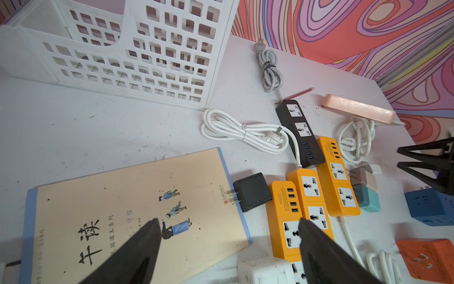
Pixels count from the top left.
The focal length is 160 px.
Do I correct left or right to get aligned with the tan book at column 85, row 213? Answer in JSON.
=> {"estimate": "left"}
Tell me how far into the scene the black plug at column 292, row 118 sits, measured from the camera. [inches] Answer in JSON.
=> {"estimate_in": 14.4}
How far should you strafe to line up with the black plug at column 292, row 118 (inches)? Answer in JSON. Use signs: + is left.
=> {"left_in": -5.9}
How far off is the tan book at column 85, row 213 from whoever took this picture (inches)? Answer in JSON.
=> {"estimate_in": 8.1}
